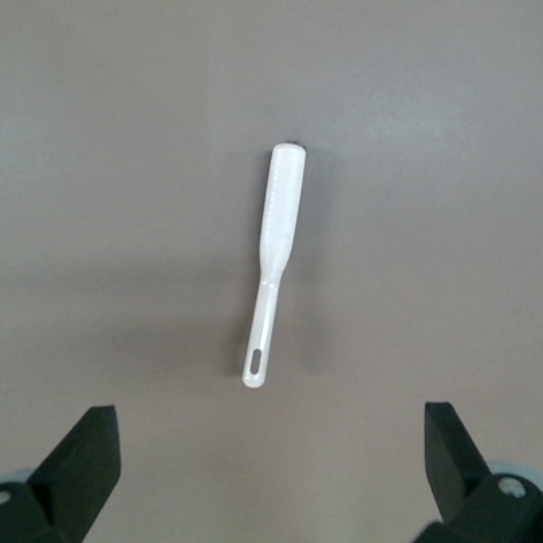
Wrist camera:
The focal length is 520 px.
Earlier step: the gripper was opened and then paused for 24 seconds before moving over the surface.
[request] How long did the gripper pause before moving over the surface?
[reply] The gripper paused for 24 seconds.
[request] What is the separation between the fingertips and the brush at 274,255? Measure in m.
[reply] about 0.438 meters
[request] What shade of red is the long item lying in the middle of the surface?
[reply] It's white, not red.
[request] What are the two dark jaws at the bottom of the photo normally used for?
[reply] Gripping and picking up objects
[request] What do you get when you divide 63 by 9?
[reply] Dividing 63 by 9 gives 7.
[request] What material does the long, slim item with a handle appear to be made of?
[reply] It appears to be made of smooth, glossy plastic.
